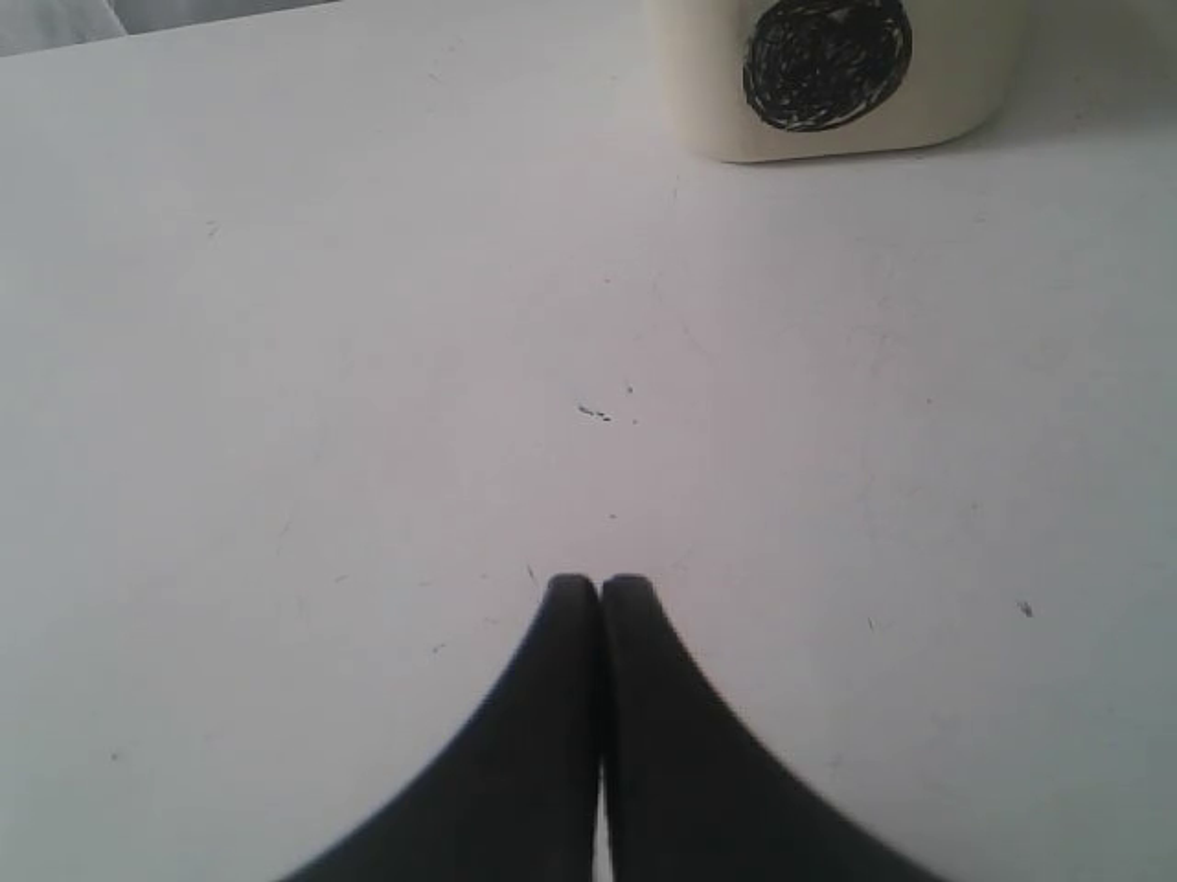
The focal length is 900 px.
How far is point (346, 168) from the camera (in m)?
0.475
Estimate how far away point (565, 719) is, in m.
0.082
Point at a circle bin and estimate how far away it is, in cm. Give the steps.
Pixel: (828, 74)
Edges: (664, 80), (1008, 80)
Size in pixels = 1008 - 664 = 344 px
True size ≈ 14.0 cm
Distance from the camera = focal length · true size / size in pixels = 900 · 14.0 / 344 = 36.6 cm
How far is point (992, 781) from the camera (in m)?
0.209
